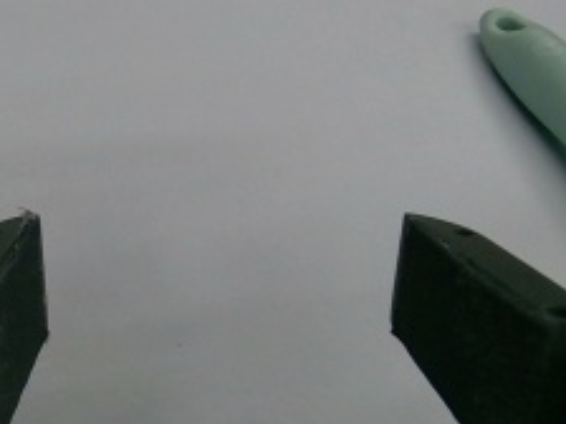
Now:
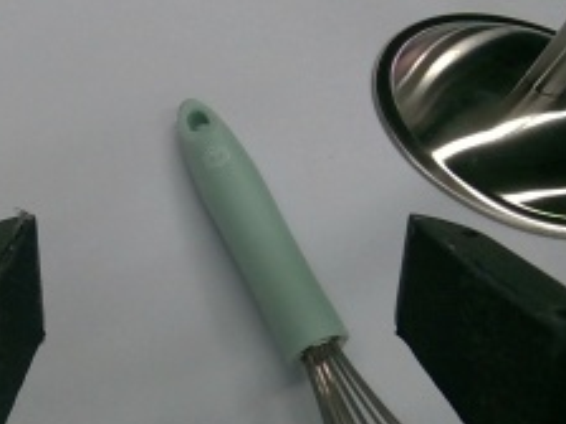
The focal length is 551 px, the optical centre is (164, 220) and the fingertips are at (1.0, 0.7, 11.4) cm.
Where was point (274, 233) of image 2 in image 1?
out of view
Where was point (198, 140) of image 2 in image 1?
[517, 38]
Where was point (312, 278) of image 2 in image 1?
out of view
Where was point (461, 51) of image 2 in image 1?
out of view
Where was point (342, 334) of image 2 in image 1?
out of view
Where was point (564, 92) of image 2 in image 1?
out of view
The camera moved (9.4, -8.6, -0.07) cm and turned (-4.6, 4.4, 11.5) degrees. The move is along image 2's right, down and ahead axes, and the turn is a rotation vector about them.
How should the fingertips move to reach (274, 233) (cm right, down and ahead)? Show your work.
Match in image 1: out of view, so can't triangulate
Estimated depth ~ 19.6 cm
Right of the camera = (x - centre x) * depth / focal length = (274 - 164) * 19.6 / 551 = 3.9 cm
Down from the camera = (y - centre y) * depth / focal length = (233 - 220) * 19.6 / 551 = 0.5 cm
Offset = (right, down, depth) - fingertips = (3.9, 0.5, 19.6) - (1.0, 0.7, 11.4) = (2.9, -0.2, 8.2) cm
If I closed now, would that point be between the fingertips? no
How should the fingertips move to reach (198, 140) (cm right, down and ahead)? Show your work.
Match in image 1: (517, 38)
Lens distortion: small
Corrected for the turn = (517, 38) rotated by (4.6, -4.4, -11.5) degrees = (425, -66)
Parallax in x = 425 - 198 = 227 px
Pixels from centre = 425 - 164 = 261 px
Depth = (focal length * move right - pixels from centre * move ahead) / parallax = (551 * 9.4 - 261 * (-0.07)) / 227 = (5179.4 - (-18.27)) / 227 = 5197.67 / 227 = 22.9 cm
Right of the camera = (x - centre x) * depth / focal length = (198 - 164) * 22.9 / 551 = 1.4 cm
Down from the camera = (y - centre y) * depth / focal length = (140 - 220) * 22.9 / 551 = -3.3 cm
Offset = (right, down, depth) - fingertips = (1.4, -3.3, 22.9) - (1.0, 0.7, 11.4) = (0.4, -4.0, 11.5) cm
If I closed now, would that point be between the fingertips? no
